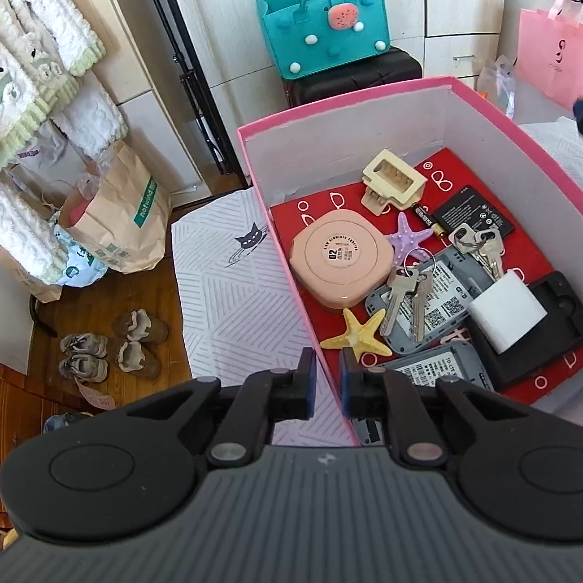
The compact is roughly 7 cm across.
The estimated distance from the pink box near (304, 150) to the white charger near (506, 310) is 20 cm.
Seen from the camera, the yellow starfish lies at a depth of 24 cm.
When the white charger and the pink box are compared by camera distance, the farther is the pink box.
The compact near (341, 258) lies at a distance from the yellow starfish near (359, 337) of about 6 cm.
